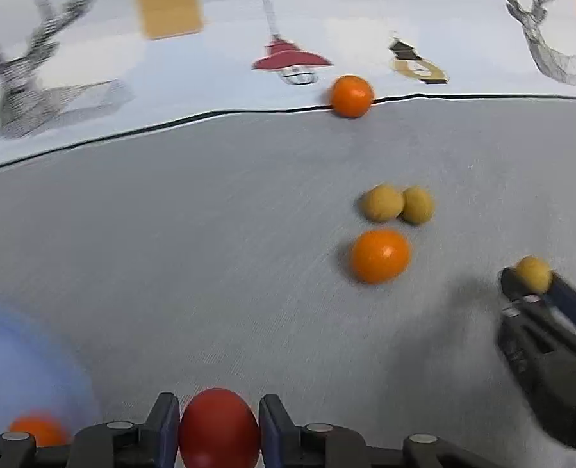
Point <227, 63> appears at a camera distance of 42 cm.
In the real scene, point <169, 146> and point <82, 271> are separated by 12 cm, point to point.
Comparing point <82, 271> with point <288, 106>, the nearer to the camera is point <82, 271>.
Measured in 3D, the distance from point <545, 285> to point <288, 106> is 25 cm.
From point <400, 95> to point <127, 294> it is 31 cm.
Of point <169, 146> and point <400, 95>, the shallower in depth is point <169, 146>.
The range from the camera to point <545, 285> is 27 cm.
